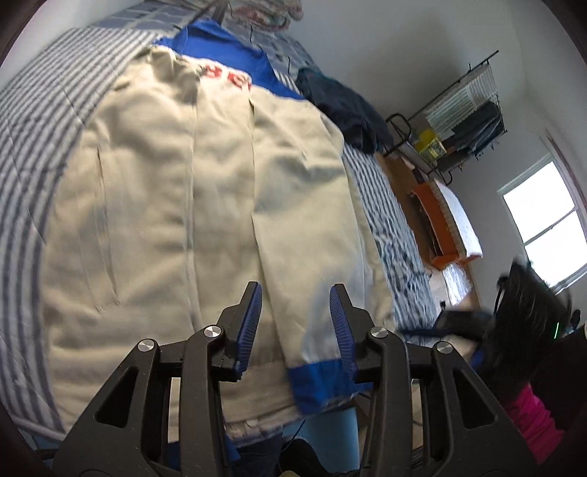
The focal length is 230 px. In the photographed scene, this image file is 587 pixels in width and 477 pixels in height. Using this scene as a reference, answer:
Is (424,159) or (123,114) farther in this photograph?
(424,159)

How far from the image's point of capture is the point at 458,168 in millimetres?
2757

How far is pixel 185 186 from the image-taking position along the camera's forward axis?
190mm

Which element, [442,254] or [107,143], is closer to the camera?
[107,143]

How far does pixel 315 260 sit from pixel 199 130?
0.660 feet

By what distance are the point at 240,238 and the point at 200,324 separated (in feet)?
0.290

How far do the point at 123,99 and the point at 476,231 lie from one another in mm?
3869

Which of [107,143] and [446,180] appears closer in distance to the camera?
[107,143]

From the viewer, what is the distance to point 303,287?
0.737ft

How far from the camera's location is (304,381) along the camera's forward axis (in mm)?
174

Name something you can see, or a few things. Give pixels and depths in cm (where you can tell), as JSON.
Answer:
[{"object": "dark blue garment", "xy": [341, 106], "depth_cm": 48.9}, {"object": "orange box", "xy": [436, 224], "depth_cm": 157.6}, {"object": "window", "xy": [542, 224]}, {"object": "blue sleeve cuff", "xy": [319, 385], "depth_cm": 17.7}, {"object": "wire rack", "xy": [435, 99]}, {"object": "blue-and-white striped bedspread", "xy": [33, 121]}]

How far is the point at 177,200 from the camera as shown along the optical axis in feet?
0.594

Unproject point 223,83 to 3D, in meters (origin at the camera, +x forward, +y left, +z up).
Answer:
(0.322, 0.120, 0.270)

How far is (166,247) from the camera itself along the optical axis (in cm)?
16.1

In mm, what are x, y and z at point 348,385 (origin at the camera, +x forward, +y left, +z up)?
(205, -62, -162)

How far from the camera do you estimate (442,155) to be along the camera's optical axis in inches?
86.00

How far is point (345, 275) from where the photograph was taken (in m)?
0.258

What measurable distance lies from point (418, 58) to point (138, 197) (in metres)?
2.397
